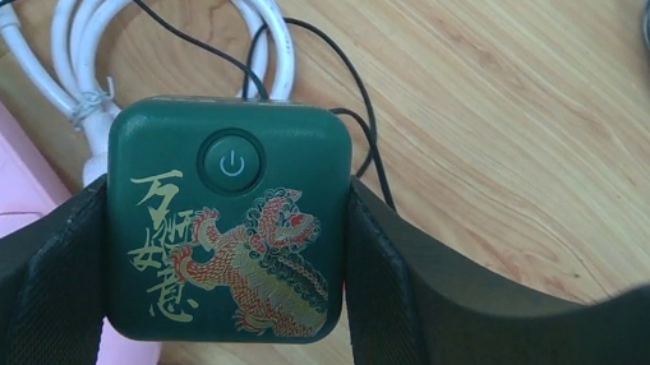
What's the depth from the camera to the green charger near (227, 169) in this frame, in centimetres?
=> 12.3 centimetres.
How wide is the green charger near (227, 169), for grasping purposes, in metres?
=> 0.053 metres.
